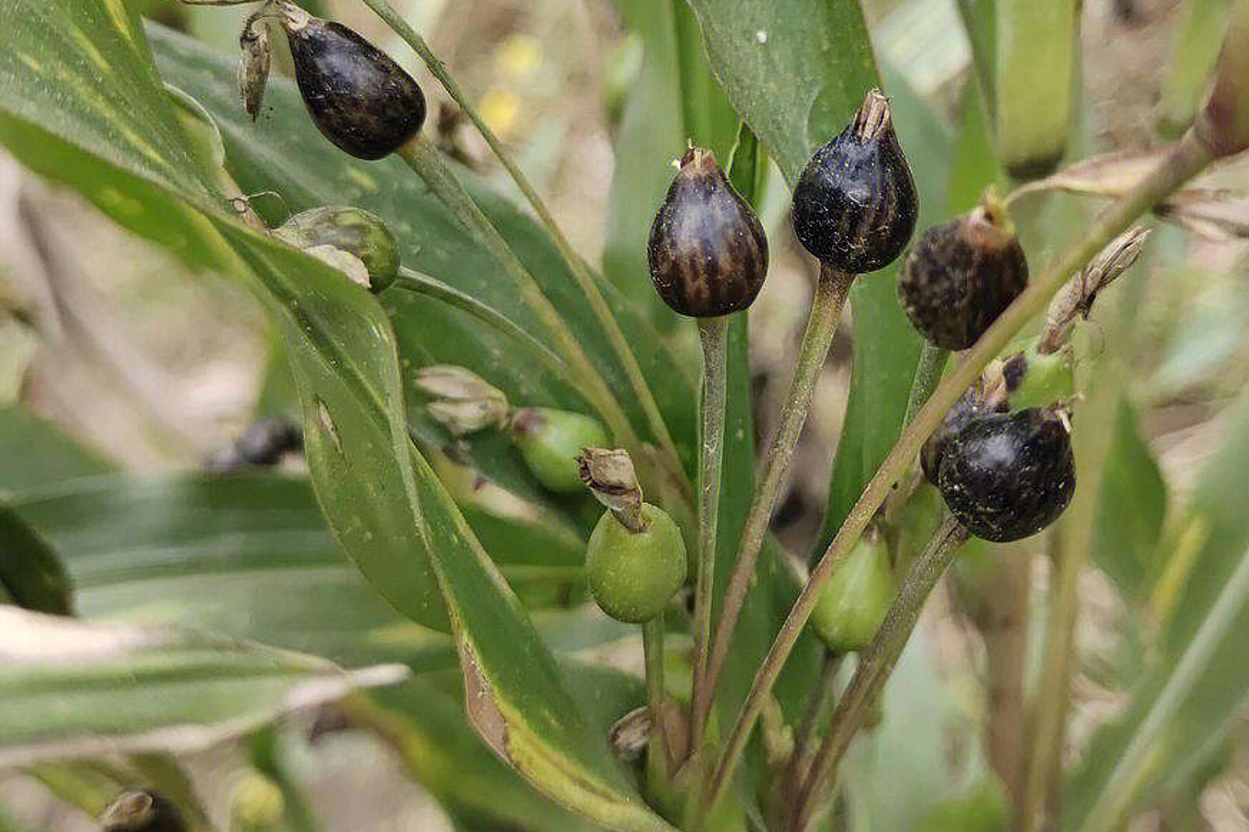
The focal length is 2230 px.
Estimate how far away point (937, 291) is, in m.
0.120
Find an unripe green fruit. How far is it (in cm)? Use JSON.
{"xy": [635, 566], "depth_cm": 13.2}
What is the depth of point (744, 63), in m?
0.147
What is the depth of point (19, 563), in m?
0.163
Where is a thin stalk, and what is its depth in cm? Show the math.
Pixel: (938, 411)
Endpoints: (703, 806), (1190, 132)
Span in the image = sqrt((1190 - 703)**2 + (806 - 132)**2) = 832 px
True span ~ 4.5 cm
Depth = focal length * true span / span in the image = 2230 * 4.5 / 832 = 12.1 cm
